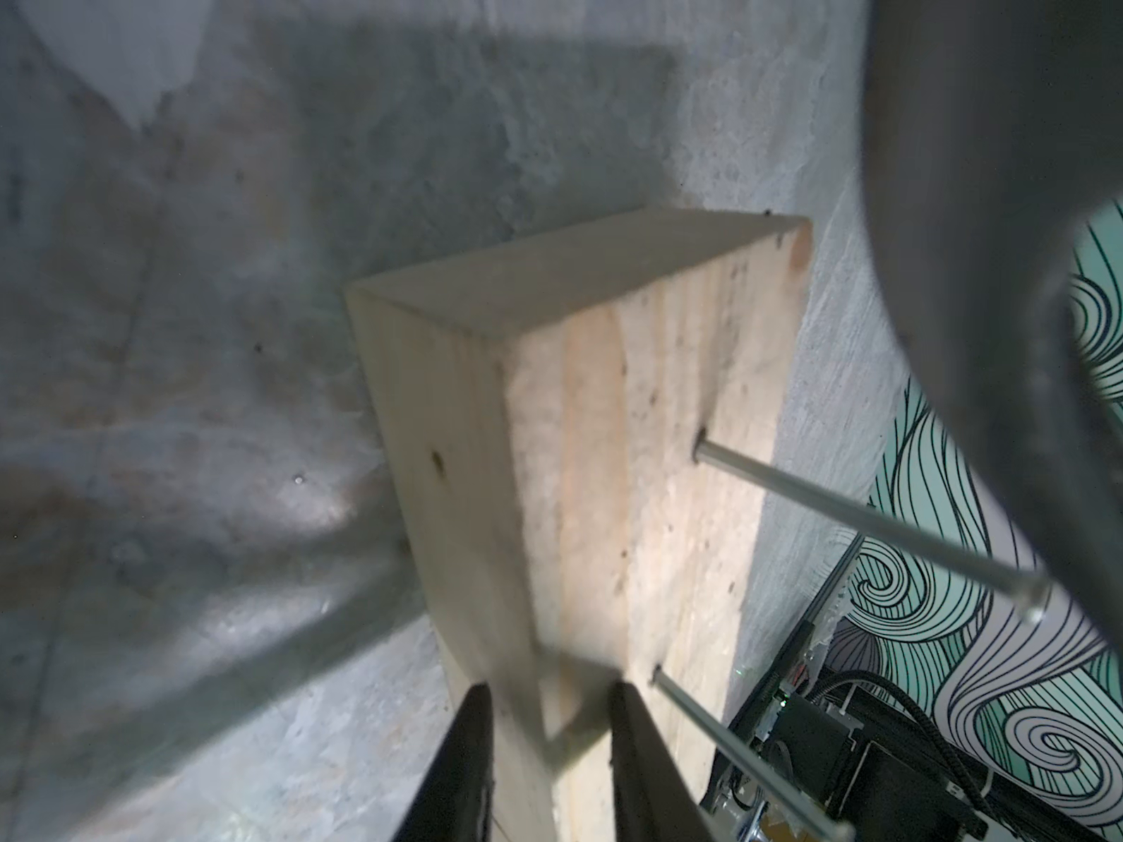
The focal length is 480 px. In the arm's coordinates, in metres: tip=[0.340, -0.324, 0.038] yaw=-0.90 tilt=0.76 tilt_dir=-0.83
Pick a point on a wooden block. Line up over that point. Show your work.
Wooden block: at (641, 360)
Where the gripper would land: (550, 701)
Error right in the image ≈ 0.006 m
Error up in the image ≈ 0.068 m
Image right, in the arm's axes = (cos(yaw), sin(yaw)) = (cos(-0.90), sin(-0.90)) = (0.622, -0.783)
Image up, in the arm's axes = (-sin(yaw), cos(yaw)) = (0.783, 0.622)
Move = error right * image right + error up * image up = 0.006 * (0.622, -0.783) + 0.068 * (0.783, 0.622) = (0.057, 0.038) m
Target = tip + move = (0.340, -0.324) + (0.057, 0.038) = (0.397, -0.286) m
Length of the move = sqrt(0.057^2 + 0.038^2) = 0.069 m
Lined up before the move (within 0.02 m)? 0.069 >= 0.02, so no
